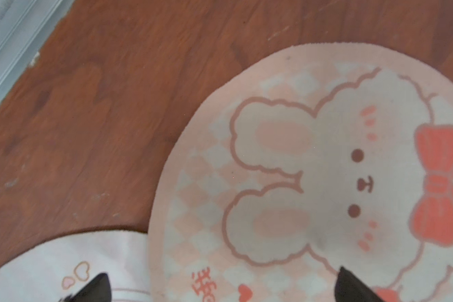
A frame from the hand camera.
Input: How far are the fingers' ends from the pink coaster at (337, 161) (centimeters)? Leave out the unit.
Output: 7.1
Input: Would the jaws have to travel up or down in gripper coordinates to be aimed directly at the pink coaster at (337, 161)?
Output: up
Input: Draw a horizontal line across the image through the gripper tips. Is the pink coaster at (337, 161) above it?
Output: yes
